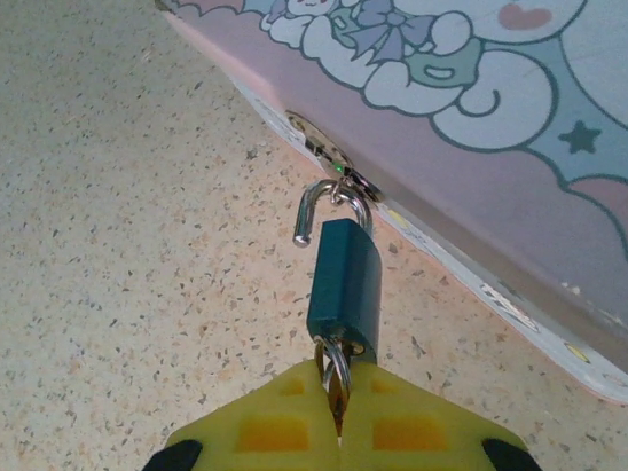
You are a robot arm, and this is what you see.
(1) Between the key at pixel (x=337, y=387) and pixel (x=343, y=288), how far is it (cm)?
Solution: about 1.9 cm
(2) Is the padlock at pixel (x=345, y=277) less than 4 cm out from the lens? Write 1 for yes and 0 for no.
Solution: 0
(3) Camera distance of the pale tin box at pixel (x=504, y=117) (cm)?
Solution: about 7.5 cm
